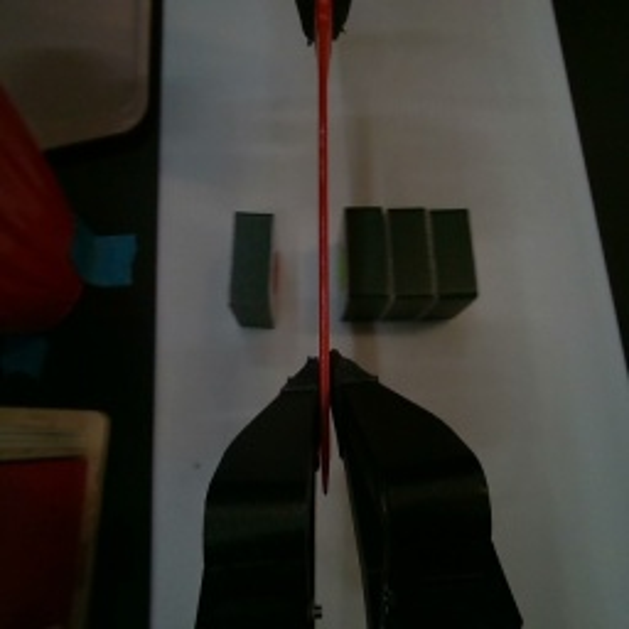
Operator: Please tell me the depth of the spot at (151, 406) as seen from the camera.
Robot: I'd estimate 194 millimetres.
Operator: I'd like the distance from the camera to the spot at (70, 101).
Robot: That's 226 millimetres.
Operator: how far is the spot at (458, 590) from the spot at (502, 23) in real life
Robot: Somewhere around 265 millimetres.
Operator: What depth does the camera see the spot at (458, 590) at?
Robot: 66 millimetres or so.
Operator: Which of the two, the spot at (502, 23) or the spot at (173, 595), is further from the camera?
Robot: The spot at (502, 23) sits farther back.
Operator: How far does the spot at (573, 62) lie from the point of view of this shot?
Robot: Roughly 235 millimetres.
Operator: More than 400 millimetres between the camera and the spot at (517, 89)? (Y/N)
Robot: N
